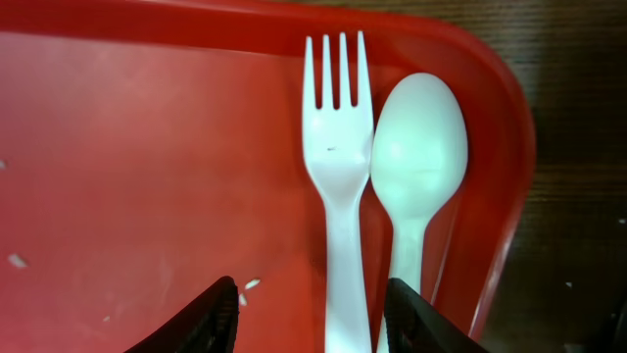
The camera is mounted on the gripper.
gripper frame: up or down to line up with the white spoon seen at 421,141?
up
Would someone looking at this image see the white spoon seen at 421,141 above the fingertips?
yes
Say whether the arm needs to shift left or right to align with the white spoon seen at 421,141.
right
